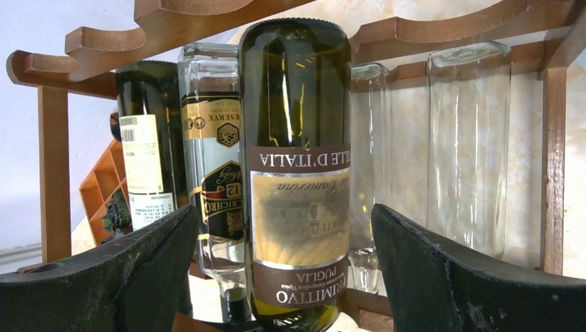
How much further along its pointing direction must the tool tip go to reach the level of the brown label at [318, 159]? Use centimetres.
about 3.5cm
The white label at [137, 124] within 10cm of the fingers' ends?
no
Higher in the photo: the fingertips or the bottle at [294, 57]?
the bottle at [294, 57]
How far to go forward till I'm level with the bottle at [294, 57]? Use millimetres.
about 74mm
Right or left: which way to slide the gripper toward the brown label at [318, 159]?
right
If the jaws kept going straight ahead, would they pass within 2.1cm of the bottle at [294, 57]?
no
